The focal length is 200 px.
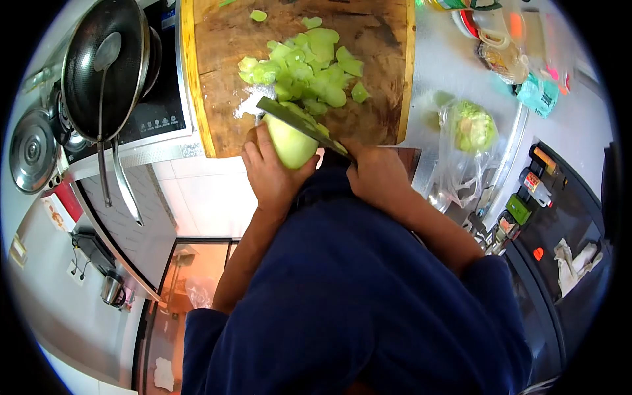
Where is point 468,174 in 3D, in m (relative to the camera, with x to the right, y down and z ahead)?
(0.378, -0.045, 0.373)

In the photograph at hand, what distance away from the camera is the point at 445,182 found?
433mm

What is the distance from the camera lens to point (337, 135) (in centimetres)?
44.0

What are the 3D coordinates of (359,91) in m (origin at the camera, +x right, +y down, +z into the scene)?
(0.105, -0.216, 0.382)

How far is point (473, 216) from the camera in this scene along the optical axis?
2.406ft

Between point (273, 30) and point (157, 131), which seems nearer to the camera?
point (273, 30)

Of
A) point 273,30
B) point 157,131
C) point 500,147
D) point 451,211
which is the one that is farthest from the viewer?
point 451,211

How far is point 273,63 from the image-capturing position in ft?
1.06

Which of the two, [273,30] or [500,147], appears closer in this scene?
[273,30]

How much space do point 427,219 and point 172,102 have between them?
0.57 m

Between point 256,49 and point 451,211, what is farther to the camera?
point 451,211

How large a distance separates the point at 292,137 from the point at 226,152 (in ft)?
0.64

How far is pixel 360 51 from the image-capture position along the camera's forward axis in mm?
326

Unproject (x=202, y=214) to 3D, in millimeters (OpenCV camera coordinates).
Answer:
(-1023, 200, 1714)

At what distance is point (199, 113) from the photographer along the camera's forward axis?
0.37 meters

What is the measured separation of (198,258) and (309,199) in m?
2.08

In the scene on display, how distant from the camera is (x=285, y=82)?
0.35 m

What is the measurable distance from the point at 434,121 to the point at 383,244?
18.96 inches

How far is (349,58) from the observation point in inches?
12.92

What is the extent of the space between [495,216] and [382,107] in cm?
84.1

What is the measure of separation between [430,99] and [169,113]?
68.0cm

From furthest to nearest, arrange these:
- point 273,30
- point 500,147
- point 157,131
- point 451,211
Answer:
point 451,211 > point 500,147 > point 157,131 > point 273,30

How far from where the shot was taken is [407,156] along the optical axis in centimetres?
69.0
